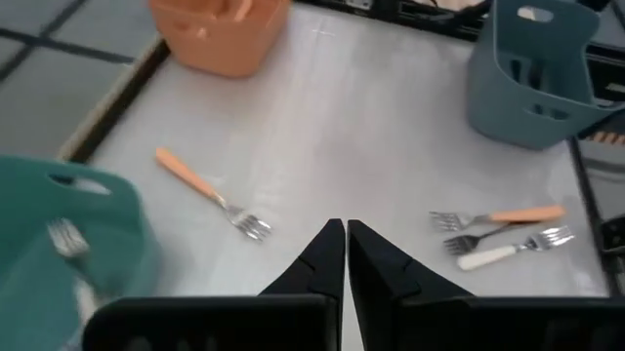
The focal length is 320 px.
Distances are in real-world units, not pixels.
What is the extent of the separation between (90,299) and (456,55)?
2.528ft

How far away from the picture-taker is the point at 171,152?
47.3 cm

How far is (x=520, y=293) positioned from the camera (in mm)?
424

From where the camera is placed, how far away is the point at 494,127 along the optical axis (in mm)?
510

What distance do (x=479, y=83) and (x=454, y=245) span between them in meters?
0.264

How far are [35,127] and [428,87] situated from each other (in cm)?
153.9

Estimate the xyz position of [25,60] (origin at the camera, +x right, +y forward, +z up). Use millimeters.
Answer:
(-1377, 1490, 562)

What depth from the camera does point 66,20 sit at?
1.681 meters

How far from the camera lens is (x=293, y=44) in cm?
64.6

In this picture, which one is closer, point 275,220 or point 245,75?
point 275,220

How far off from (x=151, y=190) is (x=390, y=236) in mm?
339

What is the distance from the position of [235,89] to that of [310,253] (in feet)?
1.737

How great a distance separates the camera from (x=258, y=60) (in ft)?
1.757

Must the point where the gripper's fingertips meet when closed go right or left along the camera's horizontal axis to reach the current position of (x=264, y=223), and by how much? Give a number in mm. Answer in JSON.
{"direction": "left", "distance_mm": 79}

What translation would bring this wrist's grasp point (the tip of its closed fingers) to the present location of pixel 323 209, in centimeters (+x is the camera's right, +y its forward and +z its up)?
(0.2, 34.6, -2.5)

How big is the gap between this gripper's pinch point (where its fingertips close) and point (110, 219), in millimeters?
350

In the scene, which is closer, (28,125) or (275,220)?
(275,220)

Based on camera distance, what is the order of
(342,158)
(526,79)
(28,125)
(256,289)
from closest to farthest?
(256,289) → (342,158) → (526,79) → (28,125)

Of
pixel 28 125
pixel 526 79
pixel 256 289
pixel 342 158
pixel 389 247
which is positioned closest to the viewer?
pixel 389 247

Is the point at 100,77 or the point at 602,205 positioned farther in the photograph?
the point at 100,77

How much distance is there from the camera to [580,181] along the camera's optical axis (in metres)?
0.533

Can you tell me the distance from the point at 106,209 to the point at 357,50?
539 millimetres

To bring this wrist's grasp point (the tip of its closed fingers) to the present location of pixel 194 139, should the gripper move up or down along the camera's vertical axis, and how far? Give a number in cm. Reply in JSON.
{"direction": "up", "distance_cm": 7.9}

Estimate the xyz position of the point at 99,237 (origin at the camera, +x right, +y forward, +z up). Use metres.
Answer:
(-0.265, 0.384, -0.072)

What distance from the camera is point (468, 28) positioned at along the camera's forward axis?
0.676 m

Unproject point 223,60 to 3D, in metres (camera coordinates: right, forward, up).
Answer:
(-0.149, 0.508, 0.190)

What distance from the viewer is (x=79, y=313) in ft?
1.135
